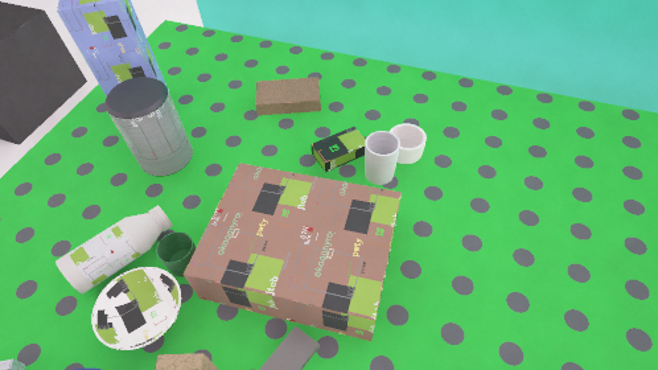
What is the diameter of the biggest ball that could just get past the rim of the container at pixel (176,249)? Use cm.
3.8
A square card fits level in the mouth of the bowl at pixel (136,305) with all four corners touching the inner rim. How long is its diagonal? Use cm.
8.6
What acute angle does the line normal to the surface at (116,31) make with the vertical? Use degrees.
90
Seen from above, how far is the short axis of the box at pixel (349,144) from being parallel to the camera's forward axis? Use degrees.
29
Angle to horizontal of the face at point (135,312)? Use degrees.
0
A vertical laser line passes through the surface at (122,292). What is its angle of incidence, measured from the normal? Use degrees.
48
